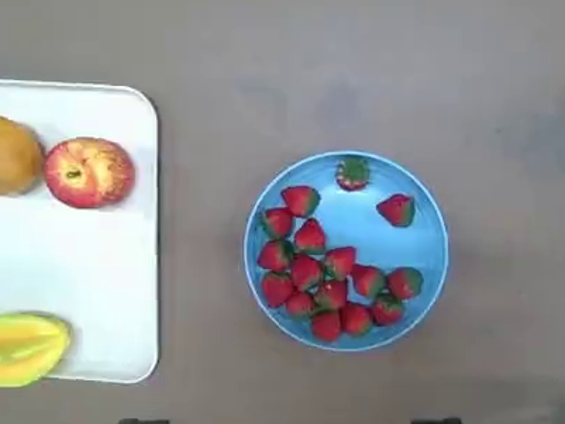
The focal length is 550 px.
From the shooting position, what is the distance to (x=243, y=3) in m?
0.536

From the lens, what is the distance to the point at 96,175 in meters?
0.517

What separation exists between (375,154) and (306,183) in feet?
0.241

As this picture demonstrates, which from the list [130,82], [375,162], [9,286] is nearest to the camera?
[375,162]

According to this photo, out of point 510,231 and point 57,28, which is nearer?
point 510,231

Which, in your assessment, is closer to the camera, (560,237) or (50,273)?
(560,237)

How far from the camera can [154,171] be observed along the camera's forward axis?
56.4 cm

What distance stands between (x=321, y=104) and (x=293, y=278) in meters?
0.170

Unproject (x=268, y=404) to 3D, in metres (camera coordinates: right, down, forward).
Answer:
(-0.015, 0.210, 0.581)

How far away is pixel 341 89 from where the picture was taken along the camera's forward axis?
20.99 inches

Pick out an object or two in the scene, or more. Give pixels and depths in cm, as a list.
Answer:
- dark red strawberry [354, 172]: 52.5 cm
- blue bowl [421, 276]: 53.0 cm

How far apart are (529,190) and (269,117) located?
0.264m

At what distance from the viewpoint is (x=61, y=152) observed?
20.38 inches

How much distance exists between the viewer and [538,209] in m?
0.521

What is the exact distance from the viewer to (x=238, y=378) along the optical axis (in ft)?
1.906

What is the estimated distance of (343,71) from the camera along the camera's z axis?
1.741 feet

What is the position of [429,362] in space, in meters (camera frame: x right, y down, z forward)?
(0.154, 0.159, 0.552)

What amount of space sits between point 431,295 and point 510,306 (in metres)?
0.090
